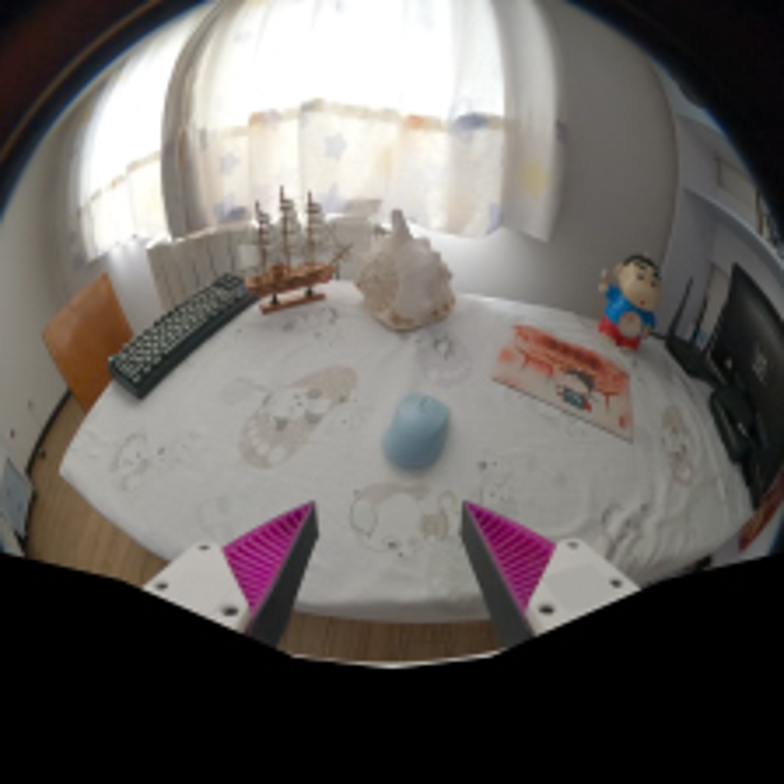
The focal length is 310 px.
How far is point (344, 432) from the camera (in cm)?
35.4
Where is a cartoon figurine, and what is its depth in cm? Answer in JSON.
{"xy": [631, 309], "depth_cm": 47.7}
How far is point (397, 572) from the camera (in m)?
0.24
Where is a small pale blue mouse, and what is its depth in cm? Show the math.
Pixel: (414, 435)
Edges: (394, 422), (442, 443)
Span in the image = √((442 - 394)² + (443 - 422)²) = 52 px
True span ≈ 5.7 cm
Distance = focal length × true span / span in the image = 310 × 5.7 / 52 = 34.0 cm
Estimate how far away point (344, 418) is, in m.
0.37
